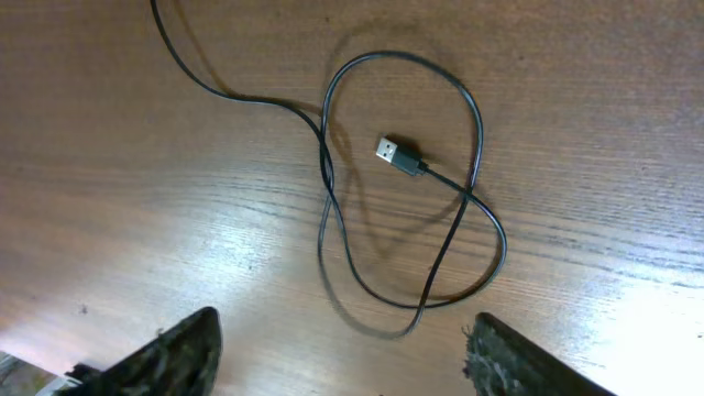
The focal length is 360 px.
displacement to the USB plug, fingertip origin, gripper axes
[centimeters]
2.9 centimetres right, 0.3 centimetres up, 14.0 centimetres forward
